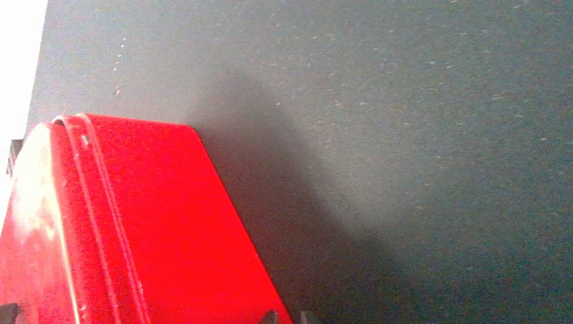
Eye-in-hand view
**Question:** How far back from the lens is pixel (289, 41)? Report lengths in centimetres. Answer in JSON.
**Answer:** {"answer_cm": 11.9}

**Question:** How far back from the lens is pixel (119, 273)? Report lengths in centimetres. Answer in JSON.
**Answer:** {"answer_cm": 8.9}

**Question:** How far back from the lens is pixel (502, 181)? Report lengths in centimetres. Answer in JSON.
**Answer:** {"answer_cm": 7.4}

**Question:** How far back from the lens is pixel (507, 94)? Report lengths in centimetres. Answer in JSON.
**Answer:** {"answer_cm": 7.3}

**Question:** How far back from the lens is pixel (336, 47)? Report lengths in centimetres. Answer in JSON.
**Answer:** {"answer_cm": 10.5}

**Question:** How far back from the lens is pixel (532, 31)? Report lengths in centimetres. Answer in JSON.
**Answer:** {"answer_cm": 7.0}

